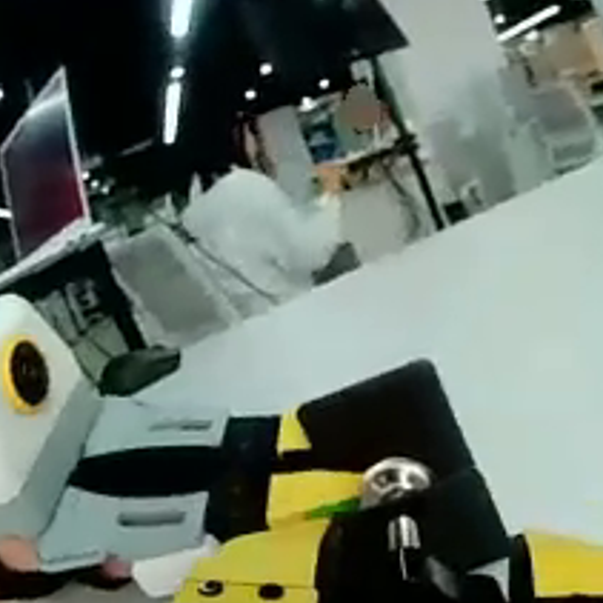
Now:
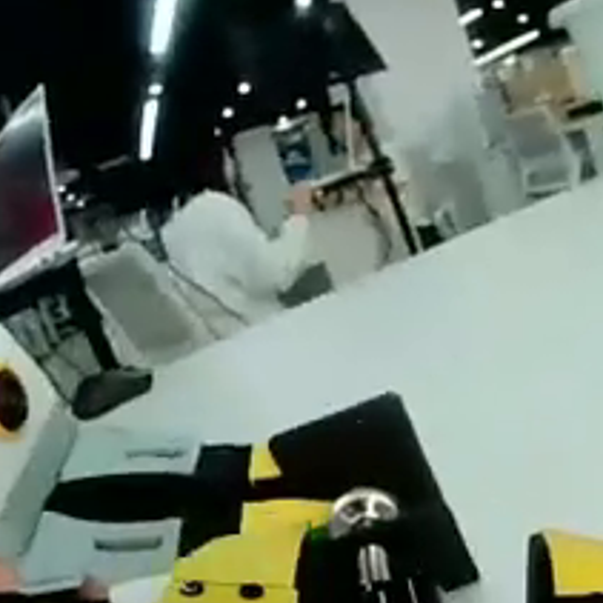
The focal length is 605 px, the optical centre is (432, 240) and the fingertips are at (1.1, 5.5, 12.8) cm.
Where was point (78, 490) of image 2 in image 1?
[102, 464]
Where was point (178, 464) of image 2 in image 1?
[205, 437]
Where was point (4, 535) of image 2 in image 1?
[25, 512]
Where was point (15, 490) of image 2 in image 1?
[37, 465]
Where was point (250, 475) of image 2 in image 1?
[278, 447]
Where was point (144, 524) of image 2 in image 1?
[168, 499]
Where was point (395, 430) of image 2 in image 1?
[428, 397]
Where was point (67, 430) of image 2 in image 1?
[91, 405]
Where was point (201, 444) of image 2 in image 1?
[228, 416]
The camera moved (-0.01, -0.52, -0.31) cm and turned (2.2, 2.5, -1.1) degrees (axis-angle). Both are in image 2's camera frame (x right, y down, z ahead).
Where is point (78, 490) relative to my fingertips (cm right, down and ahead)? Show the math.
In image 1: (102, 464)
Lens distortion: too large to triangulate
Depth by eye ≈ 18.4 cm
Right of the camera ≈ -13.3 cm
Down from the camera ≈ 9.4 cm
Offset = (right, down, depth) - fingertips = (-13.3, 9.4, 18.4) - (1.1, 5.5, 12.8) = (-14.4, 3.9, 5.6) cm
Is that point where the fingertips would close? no
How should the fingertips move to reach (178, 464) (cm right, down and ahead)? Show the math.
In image 1: (205, 437)
Lens distortion: too large to triangulate
Depth by eye ≈ 20.2 cm
Right of the camera ≈ -9.5 cm
Down from the camera ≈ 8.4 cm
Offset = (right, down, depth) - fingertips = (-9.5, 8.4, 20.2) - (1.1, 5.5, 12.8) = (-10.6, 2.9, 7.4) cm
Is that point where the fingertips would close? no
